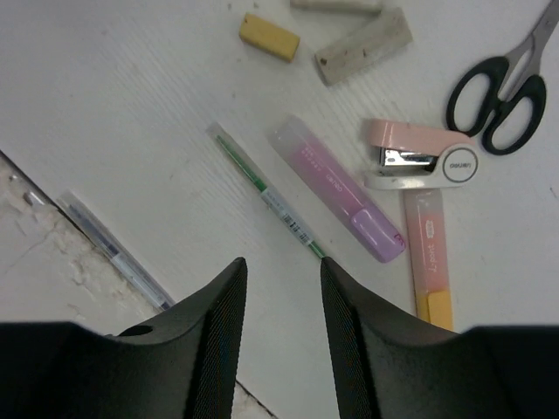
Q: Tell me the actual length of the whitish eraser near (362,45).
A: 56 mm
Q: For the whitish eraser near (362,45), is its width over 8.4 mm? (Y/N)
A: Y
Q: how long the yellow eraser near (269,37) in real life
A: 33 mm
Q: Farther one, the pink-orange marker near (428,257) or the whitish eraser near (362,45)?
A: the pink-orange marker
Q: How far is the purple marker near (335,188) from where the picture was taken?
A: 218 mm
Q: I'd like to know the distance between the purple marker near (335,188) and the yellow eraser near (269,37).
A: 95 mm
